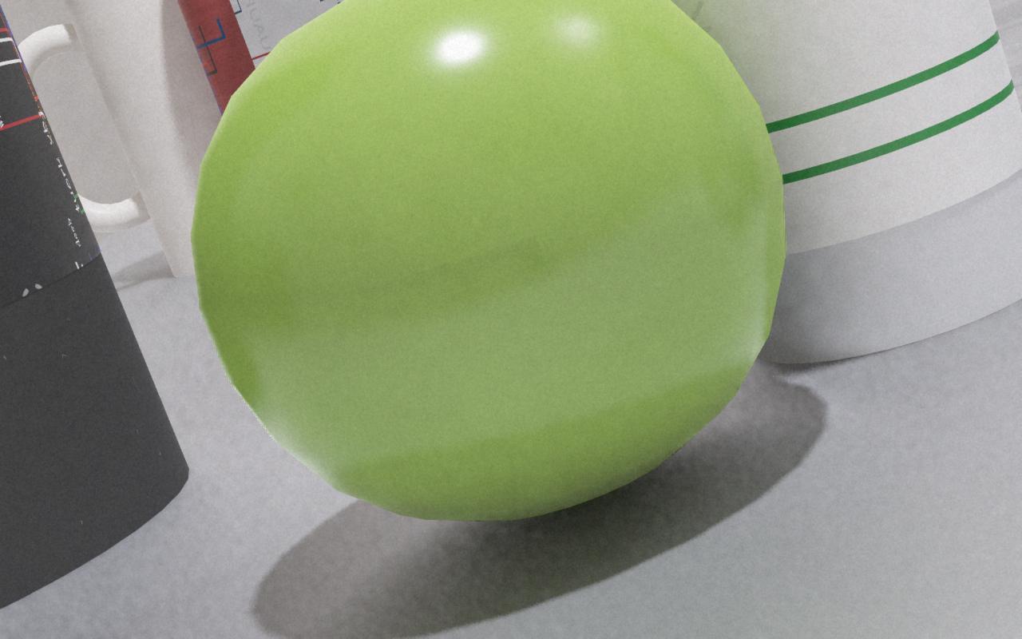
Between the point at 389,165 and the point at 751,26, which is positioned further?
the point at 751,26

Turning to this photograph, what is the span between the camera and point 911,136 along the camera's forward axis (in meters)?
0.214

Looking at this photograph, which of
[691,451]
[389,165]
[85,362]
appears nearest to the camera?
[389,165]

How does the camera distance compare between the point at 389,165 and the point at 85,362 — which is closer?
the point at 389,165

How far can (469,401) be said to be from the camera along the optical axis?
0.176m

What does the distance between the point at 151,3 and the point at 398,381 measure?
1.355 ft

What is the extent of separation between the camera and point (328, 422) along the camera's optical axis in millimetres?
184

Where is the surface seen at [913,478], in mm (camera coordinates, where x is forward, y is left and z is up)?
(174, -41, -16)

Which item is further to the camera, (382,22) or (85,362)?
(85,362)

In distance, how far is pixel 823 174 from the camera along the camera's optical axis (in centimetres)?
21.6

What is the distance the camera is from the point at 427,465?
0.183 meters

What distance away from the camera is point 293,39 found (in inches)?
7.54

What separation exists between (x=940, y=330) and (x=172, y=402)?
19.3 cm

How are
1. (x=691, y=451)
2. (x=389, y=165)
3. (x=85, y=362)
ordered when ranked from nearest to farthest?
(x=389, y=165)
(x=691, y=451)
(x=85, y=362)

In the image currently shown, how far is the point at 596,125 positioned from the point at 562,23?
0.013 metres

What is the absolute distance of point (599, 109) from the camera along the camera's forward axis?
0.175 meters

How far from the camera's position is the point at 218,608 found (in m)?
0.214

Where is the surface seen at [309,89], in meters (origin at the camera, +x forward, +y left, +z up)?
(0.181, 0.021, 0.024)

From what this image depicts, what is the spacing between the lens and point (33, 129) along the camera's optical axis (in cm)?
27.1

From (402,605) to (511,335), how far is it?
0.037 metres

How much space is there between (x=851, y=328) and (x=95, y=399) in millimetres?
117

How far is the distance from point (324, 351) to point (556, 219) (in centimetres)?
2.8

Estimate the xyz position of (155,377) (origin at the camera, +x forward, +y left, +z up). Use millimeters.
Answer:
(405, 83, -14)
